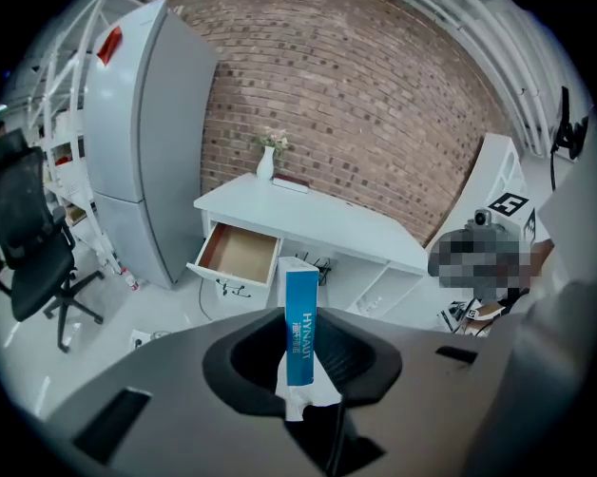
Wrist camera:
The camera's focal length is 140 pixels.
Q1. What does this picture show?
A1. A gripper holds a blue and white box in front of a white desk with an open drawer, with a tall refrigerator-like cabinet and a black office chair to the left.

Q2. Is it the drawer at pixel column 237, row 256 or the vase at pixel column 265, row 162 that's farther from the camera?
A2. The vase.

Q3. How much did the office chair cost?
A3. Can't tell from the photo.

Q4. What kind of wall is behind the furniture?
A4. A brick-patterned wall.

